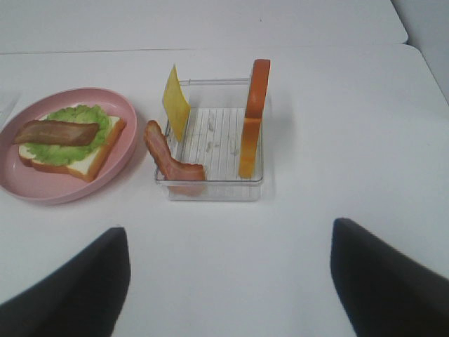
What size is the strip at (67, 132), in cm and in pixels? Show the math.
Physical size ≈ 12.1 cm
Edge pixels: (17, 131), (96, 134)
Size in the image = √((96 − 17)² + (134 − 131)²) = 79 px
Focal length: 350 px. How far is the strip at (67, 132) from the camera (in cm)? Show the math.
Depth = focal length × physical size / size in the image = 350 × 12.1 / 79 = 53.6 cm
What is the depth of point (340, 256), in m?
0.112
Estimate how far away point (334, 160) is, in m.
0.483
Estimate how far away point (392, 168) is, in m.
0.469
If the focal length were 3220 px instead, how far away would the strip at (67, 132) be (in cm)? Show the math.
Depth = focal length × physical size / size in the image = 3220 × 12.1 / 79 = 493.2 cm
